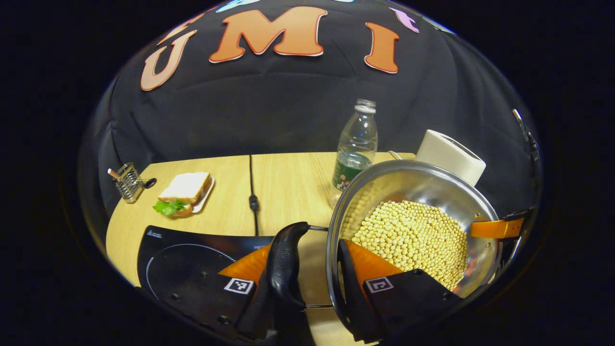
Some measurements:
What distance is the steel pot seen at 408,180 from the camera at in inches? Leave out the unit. 7.8
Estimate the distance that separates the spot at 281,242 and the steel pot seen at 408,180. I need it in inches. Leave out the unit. 8.0
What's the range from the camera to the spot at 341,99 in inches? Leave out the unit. 14.5
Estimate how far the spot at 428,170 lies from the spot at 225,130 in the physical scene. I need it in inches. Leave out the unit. 19.2
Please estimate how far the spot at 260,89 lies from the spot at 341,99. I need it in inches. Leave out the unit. 8.6
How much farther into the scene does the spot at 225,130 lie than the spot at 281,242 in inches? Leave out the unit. 10.7
